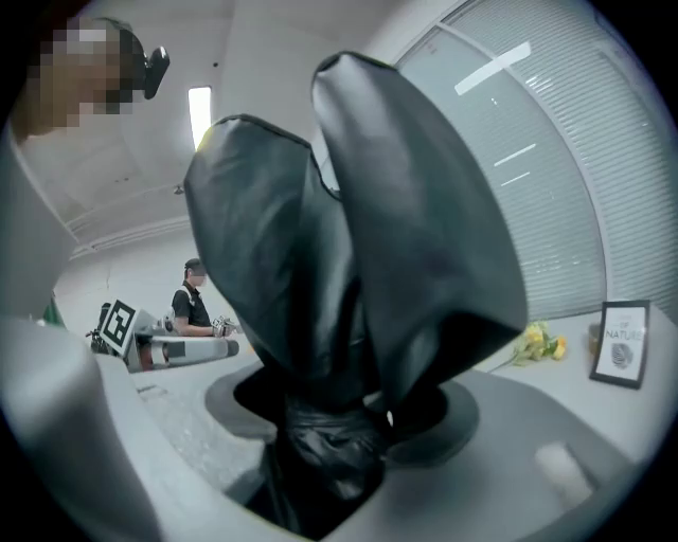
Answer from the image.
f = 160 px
From where this photo was taken, how far away is point (326, 159)?
59.2 in
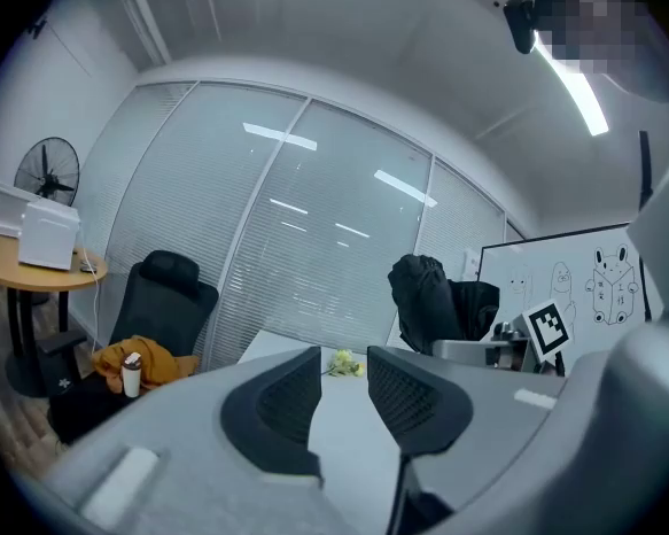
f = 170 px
From where this photo was taken, how far away is point (413, 288)?
7.8 in
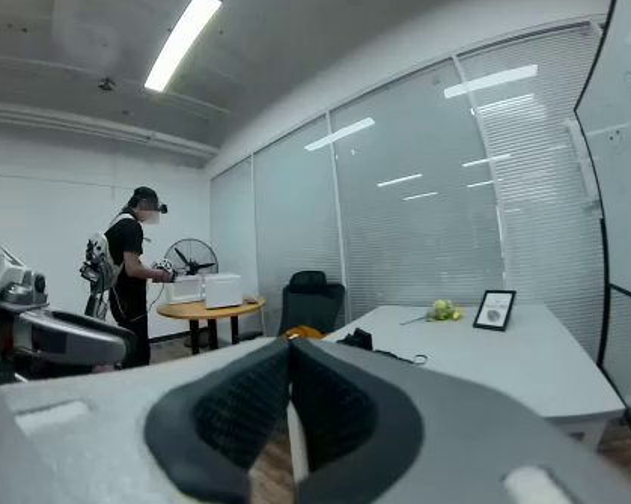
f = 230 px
From where this photo was taken, how far away is point (179, 209)?
115.0 in
